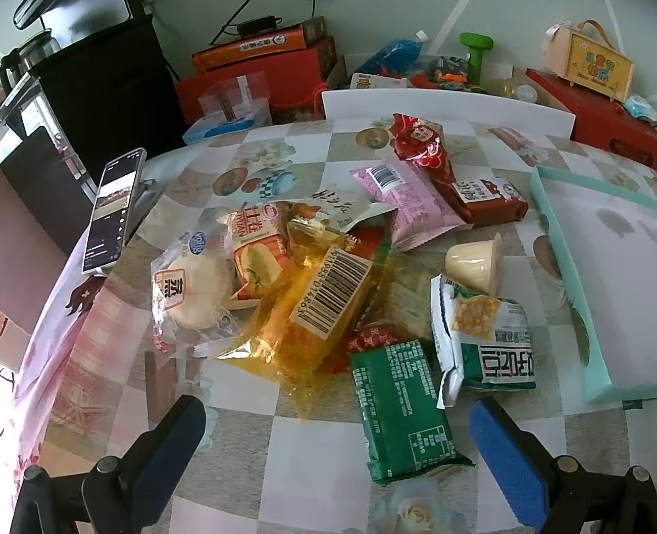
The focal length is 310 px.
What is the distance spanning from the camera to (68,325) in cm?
24.5

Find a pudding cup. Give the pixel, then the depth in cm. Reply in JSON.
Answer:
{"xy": [476, 265], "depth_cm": 18.5}

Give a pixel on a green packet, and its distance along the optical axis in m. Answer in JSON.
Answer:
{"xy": [400, 409], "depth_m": 0.142}

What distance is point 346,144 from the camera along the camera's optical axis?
352 mm

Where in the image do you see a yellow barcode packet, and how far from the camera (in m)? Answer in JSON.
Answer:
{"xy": [322, 301], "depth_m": 0.155}

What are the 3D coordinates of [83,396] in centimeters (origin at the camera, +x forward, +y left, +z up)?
(16.0, 18.2, -8.6)

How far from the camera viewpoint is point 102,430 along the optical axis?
15.7 cm

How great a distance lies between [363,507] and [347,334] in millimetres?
99

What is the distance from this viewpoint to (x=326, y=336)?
0.158m

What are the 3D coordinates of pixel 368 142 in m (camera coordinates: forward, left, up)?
(0.350, -0.046, 0.150)

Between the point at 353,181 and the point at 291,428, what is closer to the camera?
the point at 291,428

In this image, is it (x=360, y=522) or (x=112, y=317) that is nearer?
(x=360, y=522)

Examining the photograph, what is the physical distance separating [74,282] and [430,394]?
0.394m

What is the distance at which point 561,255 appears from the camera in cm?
19.5

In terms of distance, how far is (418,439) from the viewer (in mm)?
130

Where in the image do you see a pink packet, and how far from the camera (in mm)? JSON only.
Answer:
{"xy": [402, 200], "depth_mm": 229}

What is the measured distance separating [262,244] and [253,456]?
13.8 cm

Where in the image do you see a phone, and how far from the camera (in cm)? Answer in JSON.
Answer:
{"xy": [112, 209], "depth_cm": 30.4}

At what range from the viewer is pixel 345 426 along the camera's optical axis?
0.528 feet

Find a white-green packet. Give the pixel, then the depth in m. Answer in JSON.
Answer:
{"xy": [489, 336], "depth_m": 0.144}

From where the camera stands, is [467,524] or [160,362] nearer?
[467,524]

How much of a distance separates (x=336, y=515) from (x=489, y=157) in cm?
37.0

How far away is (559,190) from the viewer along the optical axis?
0.260m
